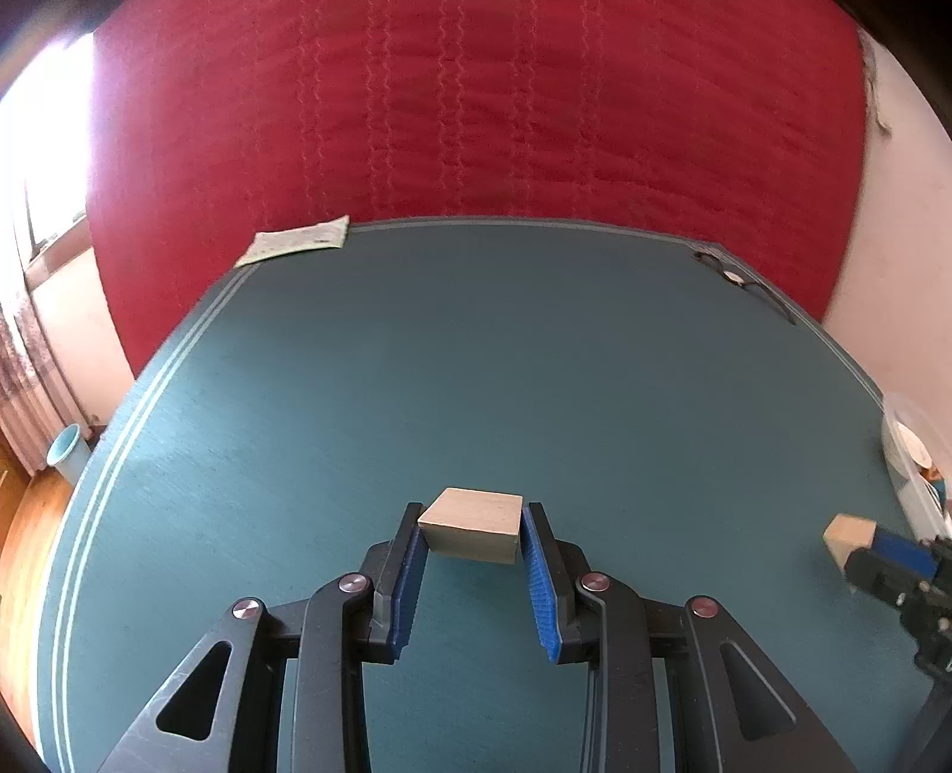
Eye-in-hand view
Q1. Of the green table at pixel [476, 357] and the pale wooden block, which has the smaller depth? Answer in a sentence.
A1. Of the green table and the pale wooden block, the camera is closer to the pale wooden block.

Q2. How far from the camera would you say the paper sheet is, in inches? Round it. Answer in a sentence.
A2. Measured from the camera, the paper sheet is 15 inches away.

